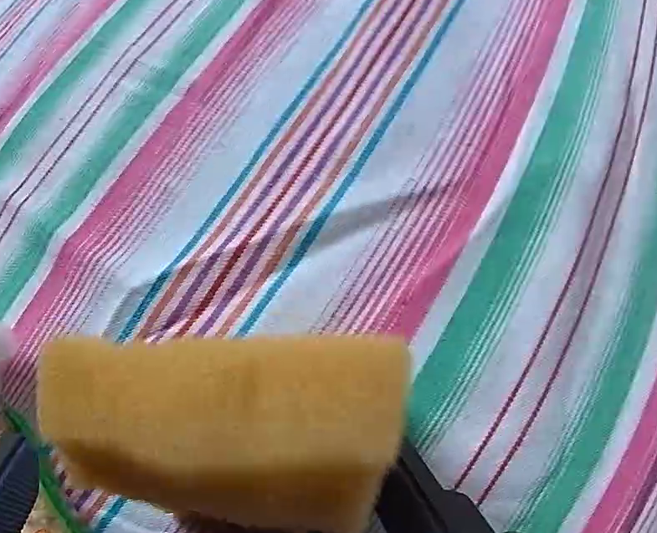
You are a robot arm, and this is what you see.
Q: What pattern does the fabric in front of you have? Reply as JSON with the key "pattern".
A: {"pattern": "stripes"}
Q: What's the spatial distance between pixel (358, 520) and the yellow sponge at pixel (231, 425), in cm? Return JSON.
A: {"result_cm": 3.4}
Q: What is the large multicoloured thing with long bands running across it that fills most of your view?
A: A striped cloth
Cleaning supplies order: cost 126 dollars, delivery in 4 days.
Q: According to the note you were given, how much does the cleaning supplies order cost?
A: 126 dollars
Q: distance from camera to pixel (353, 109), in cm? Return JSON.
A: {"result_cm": 16.7}
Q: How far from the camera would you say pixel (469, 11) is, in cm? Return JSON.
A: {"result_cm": 17.8}
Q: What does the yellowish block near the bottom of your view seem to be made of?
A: It seems to be made of a soft, sponge-like foam.
